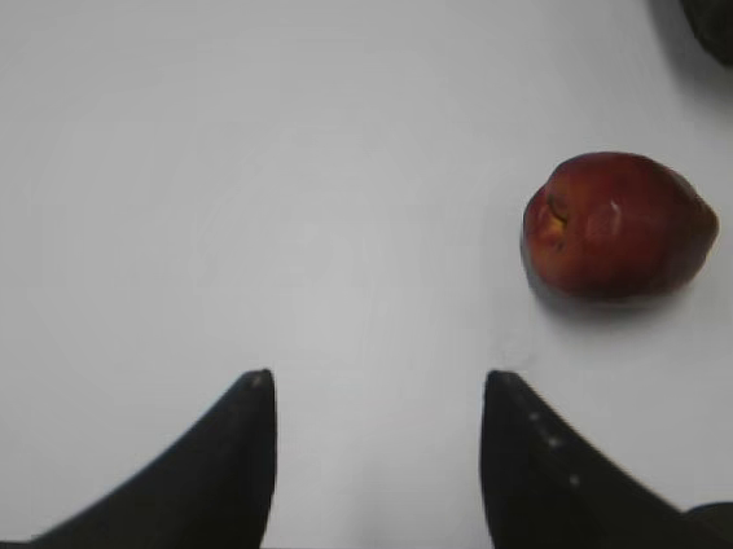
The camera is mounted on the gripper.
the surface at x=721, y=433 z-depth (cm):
30
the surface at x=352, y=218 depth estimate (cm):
35
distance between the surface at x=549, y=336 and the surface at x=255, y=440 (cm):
24
